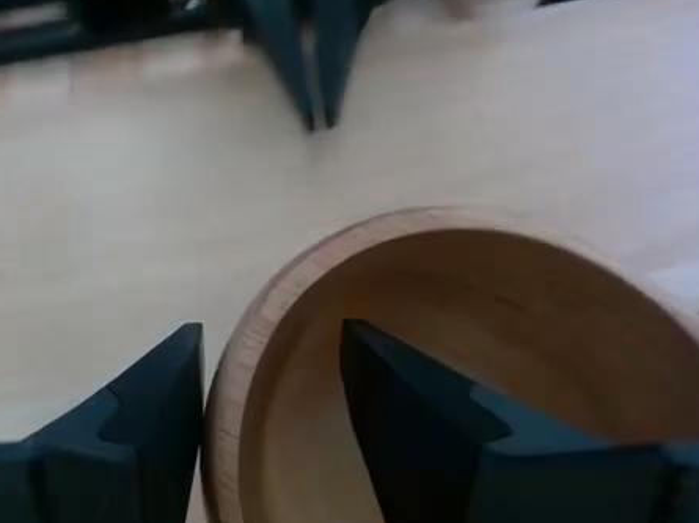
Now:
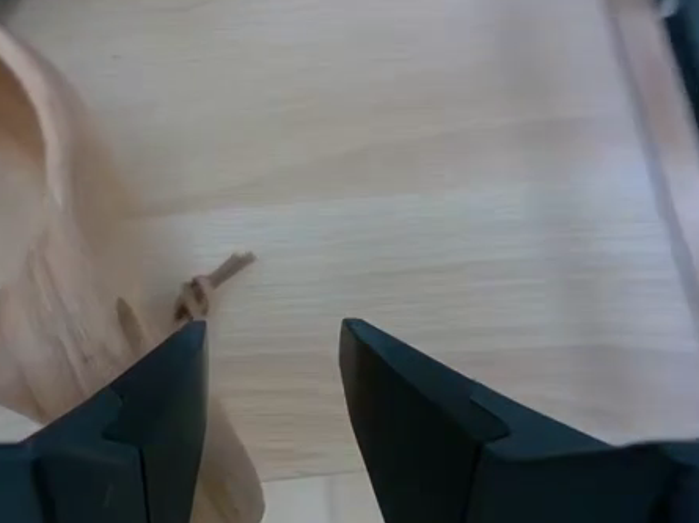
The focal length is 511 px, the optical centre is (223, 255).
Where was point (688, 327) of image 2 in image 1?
out of view
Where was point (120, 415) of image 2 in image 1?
on the gripper
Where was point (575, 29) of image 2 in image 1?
out of view
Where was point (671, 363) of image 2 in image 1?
out of view
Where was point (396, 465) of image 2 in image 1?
on the gripper
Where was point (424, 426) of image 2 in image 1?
on the gripper
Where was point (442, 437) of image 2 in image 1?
on the gripper
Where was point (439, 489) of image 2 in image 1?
on the gripper
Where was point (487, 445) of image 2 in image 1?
on the gripper
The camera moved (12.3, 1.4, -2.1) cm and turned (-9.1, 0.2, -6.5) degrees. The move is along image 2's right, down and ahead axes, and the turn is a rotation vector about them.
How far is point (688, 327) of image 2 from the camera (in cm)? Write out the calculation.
Match in image 1: out of view, so can't triangulate
Depth ≈ 17.5 cm
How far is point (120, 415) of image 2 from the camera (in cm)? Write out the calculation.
Match in image 1: it moves with the camera, so can't triangulate
Depth ≈ 6.5 cm
